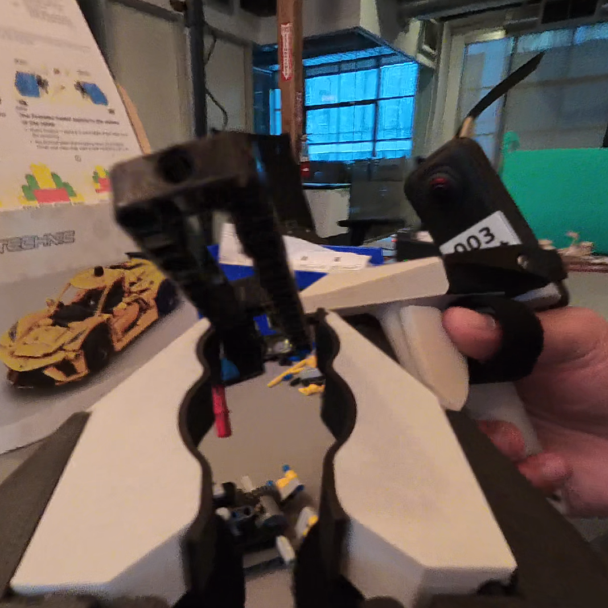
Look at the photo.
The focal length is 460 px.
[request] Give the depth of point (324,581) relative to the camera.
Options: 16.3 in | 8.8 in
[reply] 8.8 in
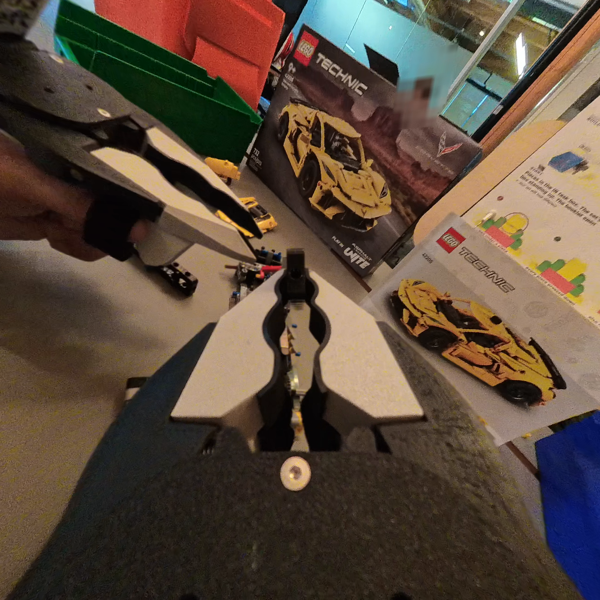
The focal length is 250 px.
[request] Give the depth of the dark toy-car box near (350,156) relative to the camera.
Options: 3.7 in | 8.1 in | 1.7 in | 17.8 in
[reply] 17.8 in
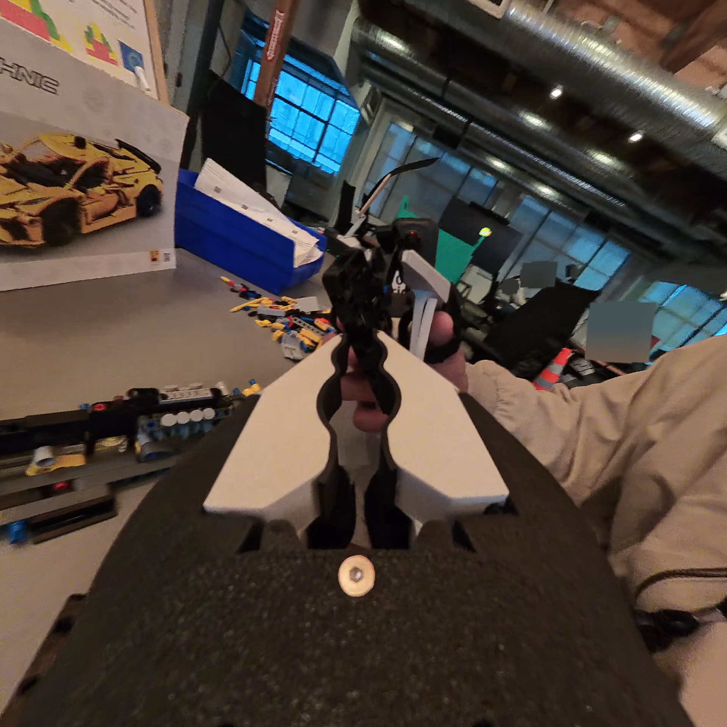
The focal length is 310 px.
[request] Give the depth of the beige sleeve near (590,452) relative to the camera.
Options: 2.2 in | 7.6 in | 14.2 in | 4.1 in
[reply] 14.2 in
